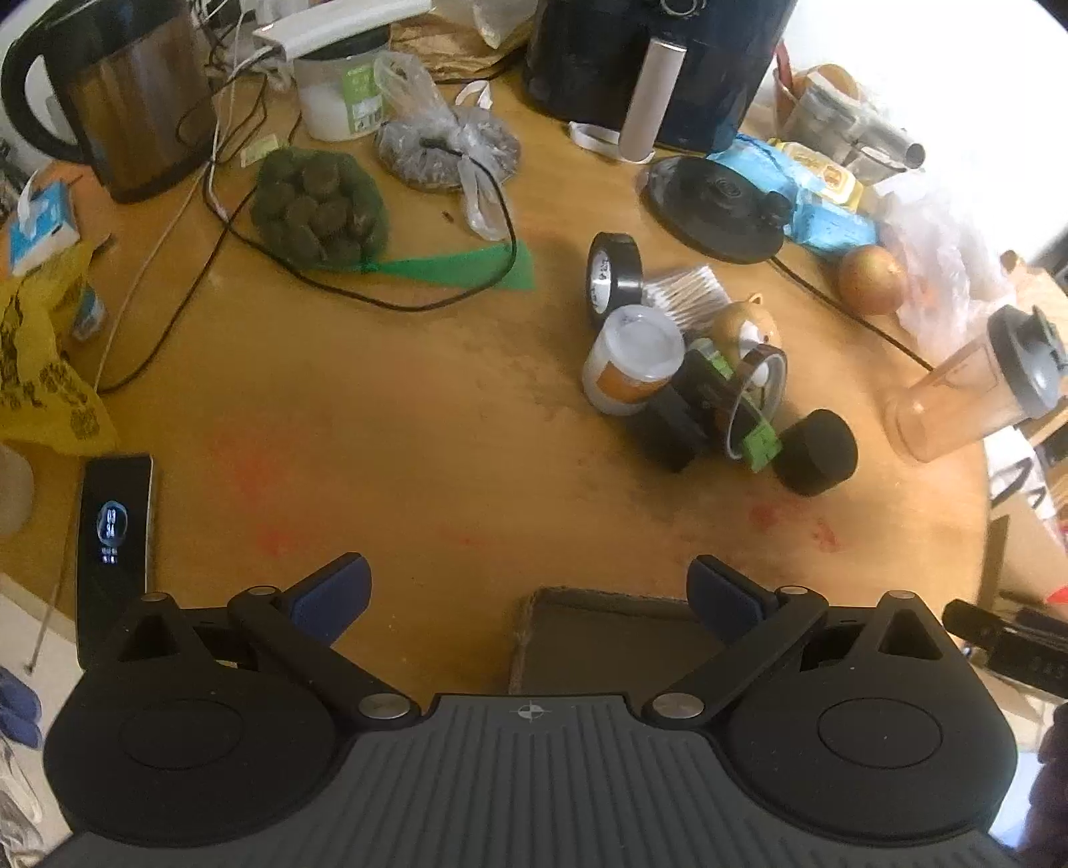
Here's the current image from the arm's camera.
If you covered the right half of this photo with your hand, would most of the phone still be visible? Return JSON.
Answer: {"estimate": "yes"}
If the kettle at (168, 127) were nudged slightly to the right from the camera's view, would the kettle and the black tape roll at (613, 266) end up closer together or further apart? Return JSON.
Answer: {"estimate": "closer together"}
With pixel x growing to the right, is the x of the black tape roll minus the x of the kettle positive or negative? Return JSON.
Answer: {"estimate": "positive"}
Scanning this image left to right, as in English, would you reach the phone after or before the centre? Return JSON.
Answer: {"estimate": "before"}
